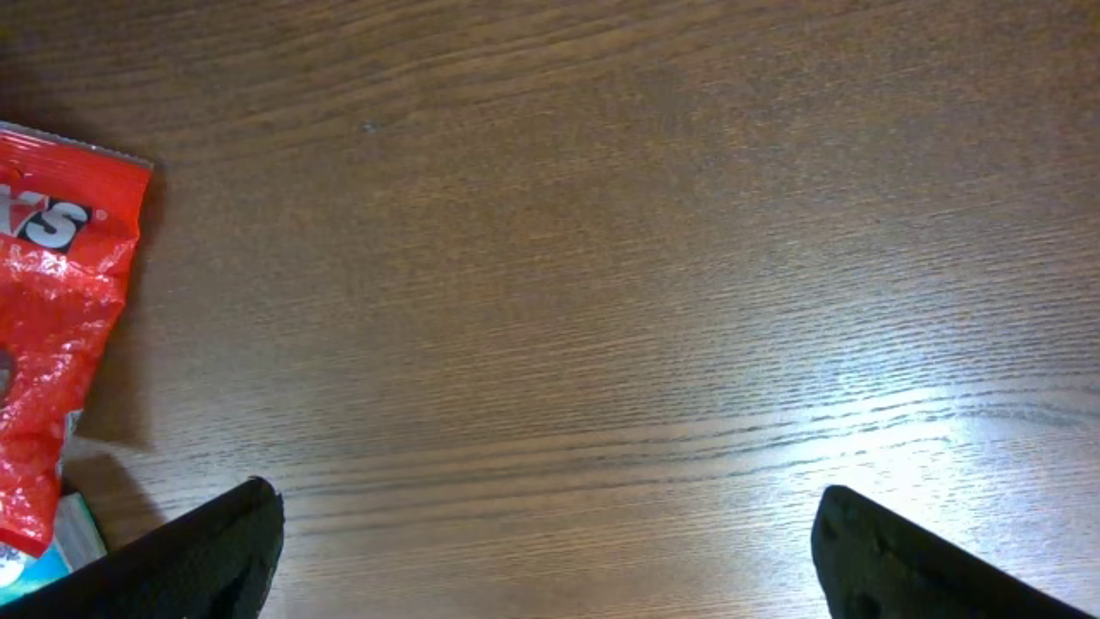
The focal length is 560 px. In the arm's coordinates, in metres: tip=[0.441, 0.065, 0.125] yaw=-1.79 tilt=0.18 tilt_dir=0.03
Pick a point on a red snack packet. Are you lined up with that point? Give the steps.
Red snack packet: at (71, 183)
Where the gripper would land: (561, 310)
Offset right in the picture: about -0.180 m
Offset up in the picture: about 0.050 m
Picture right, in the arm's axes = (cos(yaw), sin(yaw)) = (cos(-1.79), sin(-1.79)) = (-0.217, -0.976)
Picture up, in the arm's axes = (-sin(yaw), cos(yaw)) = (0.976, -0.217)
Move = offset right * picture right + offset up * picture up = -0.180 * (-0.217, -0.976) + 0.050 * (0.976, -0.217) = (0.088, 0.165) m
New position = tip + move = (0.441, 0.065) + (0.088, 0.165) = (0.529, 0.230) m
Distance to move = sqrt(0.088^2 + 0.165^2) = 0.187 m
Lined up (within 0.02 m)? 0.187 >= 0.02, so no
